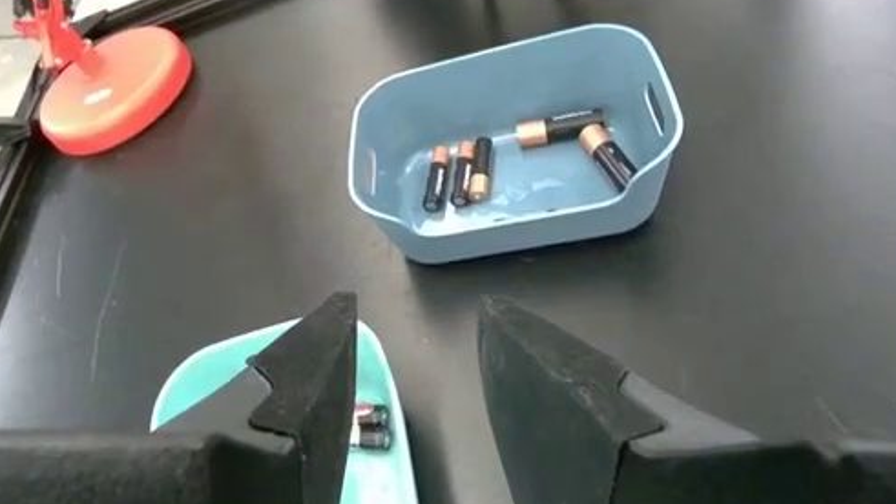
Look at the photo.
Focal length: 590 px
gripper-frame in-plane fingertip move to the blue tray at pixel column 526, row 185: right: 7.8 centimetres and down: 3.9 centimetres
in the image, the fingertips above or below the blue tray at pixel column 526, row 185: below
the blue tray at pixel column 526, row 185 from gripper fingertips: 23.7 centimetres
